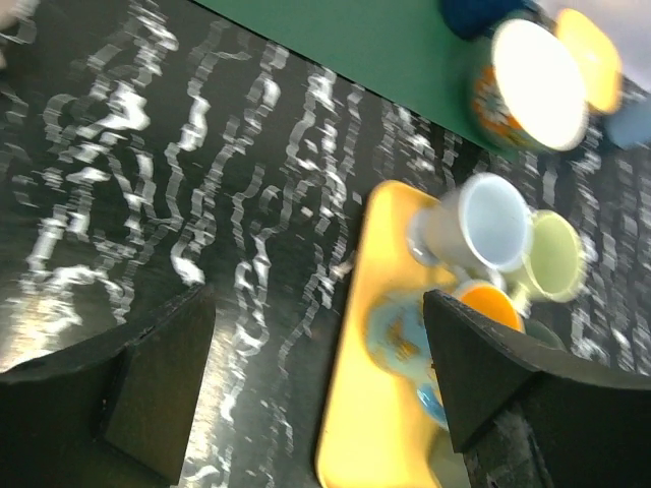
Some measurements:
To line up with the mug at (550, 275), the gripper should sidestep right.
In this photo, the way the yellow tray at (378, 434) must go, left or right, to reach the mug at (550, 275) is right.
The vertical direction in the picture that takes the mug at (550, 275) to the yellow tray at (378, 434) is down.
